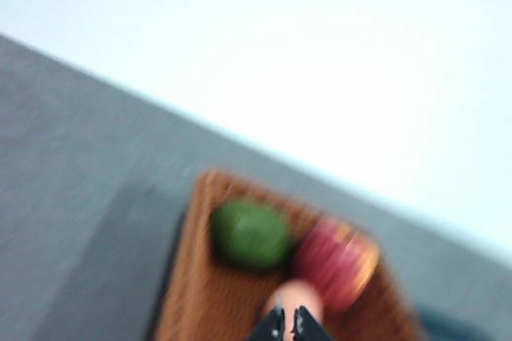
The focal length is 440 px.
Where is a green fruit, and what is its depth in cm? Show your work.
Location: (252, 236)
Edges: (212, 235), (289, 235)
Span in the image = 289 − 212 = 77 px
Real span ≈ 6.9 cm
Distance from the camera = focal length × real span ÷ span in the image = 440 × 6.9 ÷ 77 = 39.4 cm
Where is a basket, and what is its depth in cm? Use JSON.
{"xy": [213, 302], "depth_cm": 34.0}
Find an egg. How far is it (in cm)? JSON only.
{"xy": [296, 294], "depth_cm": 33.9}
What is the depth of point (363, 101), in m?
0.736
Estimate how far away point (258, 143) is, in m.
0.755
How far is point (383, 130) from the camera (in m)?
0.765
